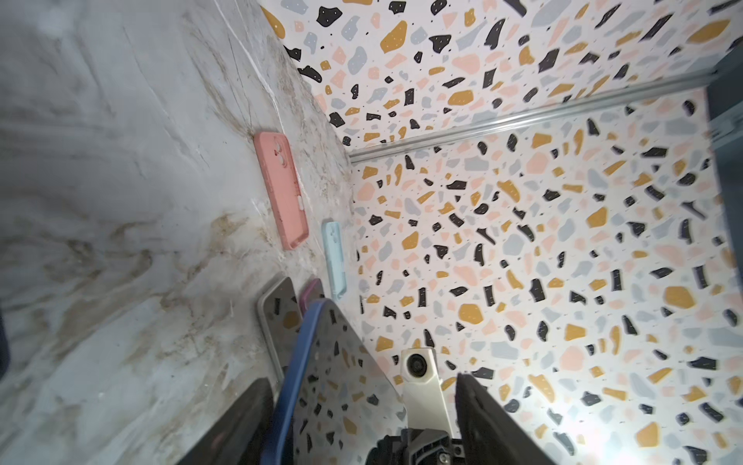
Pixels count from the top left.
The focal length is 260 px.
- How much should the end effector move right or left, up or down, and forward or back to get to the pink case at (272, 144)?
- Left: 12.2 centimetres, up: 4.2 centimetres, forward: 31.0 centimetres
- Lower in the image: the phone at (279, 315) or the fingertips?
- The fingertips
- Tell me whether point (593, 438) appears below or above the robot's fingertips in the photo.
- Below
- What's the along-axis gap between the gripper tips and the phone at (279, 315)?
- 18.7 centimetres
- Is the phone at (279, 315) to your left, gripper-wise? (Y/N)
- Y
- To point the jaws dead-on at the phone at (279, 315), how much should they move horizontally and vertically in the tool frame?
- Left: 10.1 centimetres, down: 12.6 centimetres
